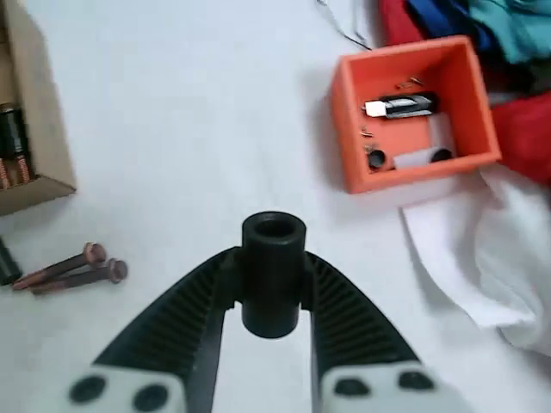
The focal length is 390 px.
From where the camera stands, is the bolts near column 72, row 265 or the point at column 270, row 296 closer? point at column 270, row 296
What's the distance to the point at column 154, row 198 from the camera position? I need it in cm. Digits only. 31.8
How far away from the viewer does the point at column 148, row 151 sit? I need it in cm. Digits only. 32.4
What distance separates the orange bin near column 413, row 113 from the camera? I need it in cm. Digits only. 31.7
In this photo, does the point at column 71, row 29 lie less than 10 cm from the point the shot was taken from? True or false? False.
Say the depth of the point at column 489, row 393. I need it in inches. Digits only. 11.7
